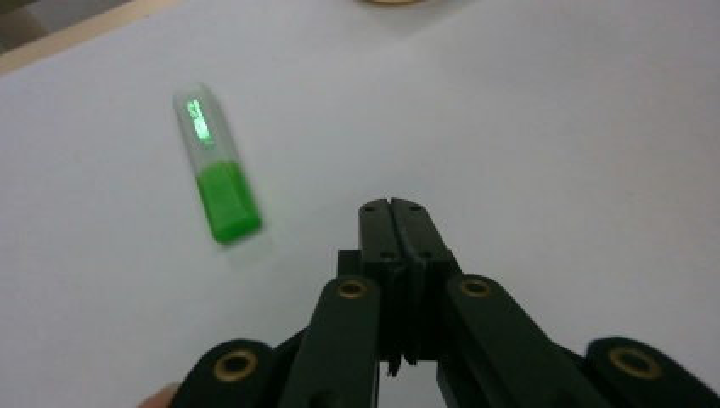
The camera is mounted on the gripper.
> What's nearer the camera in this picture, the highlighter near column 216, row 174 or the spot at column 145, row 349?
spot at column 145, row 349
> What is the distance between the camera and the spot at column 513, row 19, in cm? Leave out the unit.
26.0
> Next: the spot at column 141, row 386 or the spot at column 168, row 84, which is closer to the camera?
spot at column 141, row 386
> The spot at column 590, row 31: how much farther than the spot at column 624, row 102, in cm? Leave out the unit.
3.6
> Along the viewing direction, how far away is the spot at column 389, row 102, in cm? Leave out the unit.
23.1
